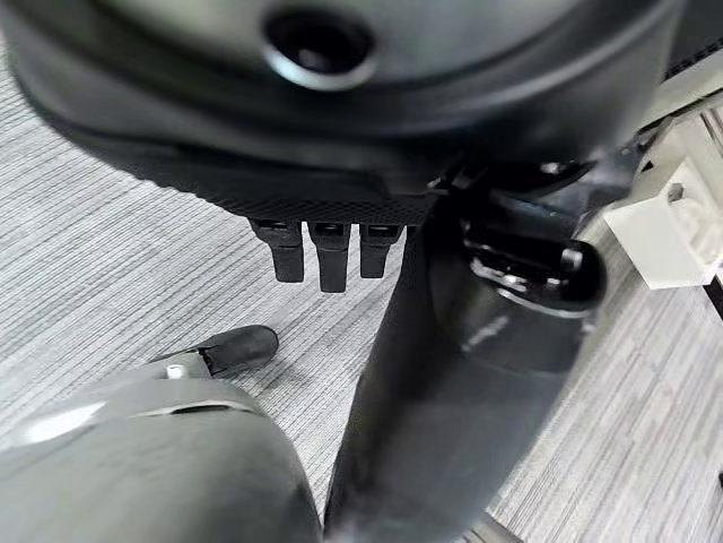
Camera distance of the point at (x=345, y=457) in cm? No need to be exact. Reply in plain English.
It's about 9 cm away.
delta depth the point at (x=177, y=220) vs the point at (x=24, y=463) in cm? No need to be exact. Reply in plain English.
By about 45 cm.
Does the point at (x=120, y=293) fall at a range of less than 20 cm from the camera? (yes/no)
No.
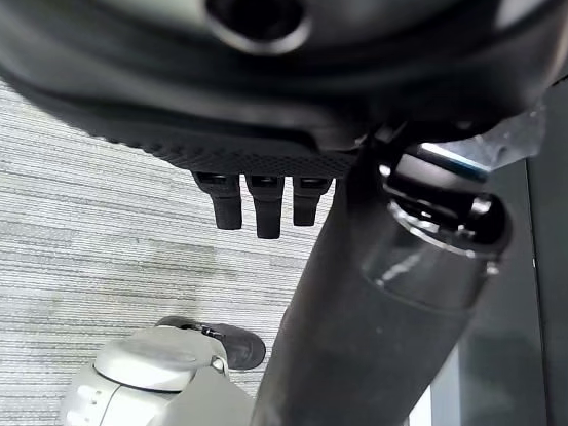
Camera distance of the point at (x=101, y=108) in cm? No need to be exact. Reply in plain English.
It's about 6 cm away.
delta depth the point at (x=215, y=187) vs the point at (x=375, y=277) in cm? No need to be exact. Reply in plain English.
By about 6 cm.
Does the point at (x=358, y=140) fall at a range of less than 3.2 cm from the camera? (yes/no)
No.
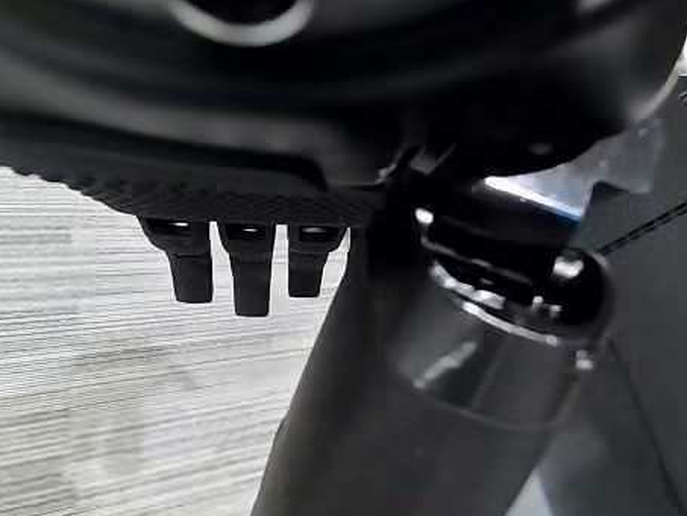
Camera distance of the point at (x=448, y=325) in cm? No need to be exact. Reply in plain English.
It's about 7 cm away.
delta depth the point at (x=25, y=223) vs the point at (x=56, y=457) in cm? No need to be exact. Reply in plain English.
By about 10 cm.
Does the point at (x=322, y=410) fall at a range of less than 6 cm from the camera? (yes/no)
No.
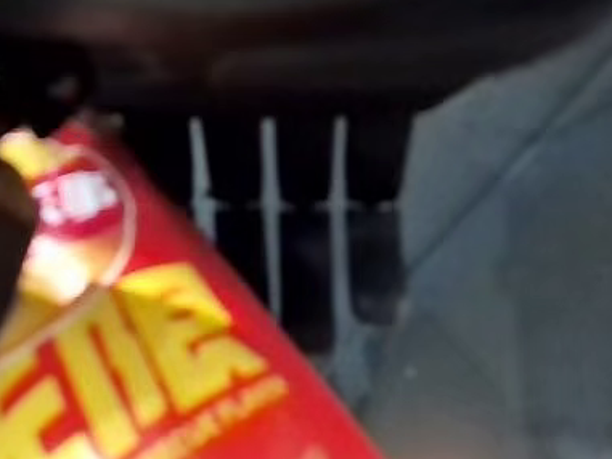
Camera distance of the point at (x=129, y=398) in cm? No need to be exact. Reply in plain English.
It's about 7 cm away.
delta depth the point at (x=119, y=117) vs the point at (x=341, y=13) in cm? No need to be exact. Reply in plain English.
By about 4 cm.
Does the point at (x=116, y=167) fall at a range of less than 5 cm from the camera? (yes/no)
No.
